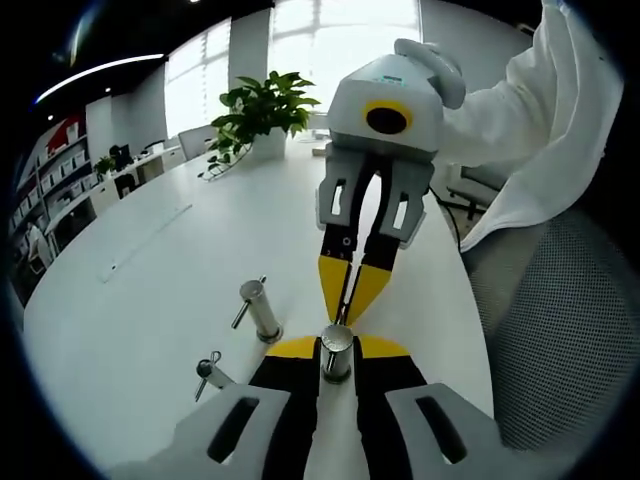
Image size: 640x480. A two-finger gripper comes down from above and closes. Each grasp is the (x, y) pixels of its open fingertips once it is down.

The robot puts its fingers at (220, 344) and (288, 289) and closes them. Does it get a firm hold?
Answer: Yes

